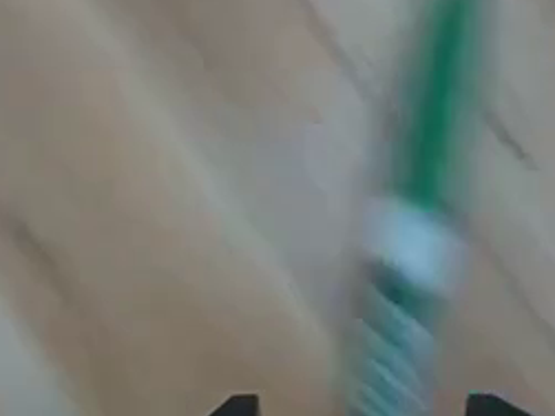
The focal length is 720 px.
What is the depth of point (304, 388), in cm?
13.2
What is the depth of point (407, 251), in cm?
13.6
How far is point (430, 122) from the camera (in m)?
0.138
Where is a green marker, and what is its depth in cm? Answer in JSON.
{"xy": [412, 246], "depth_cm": 13.6}
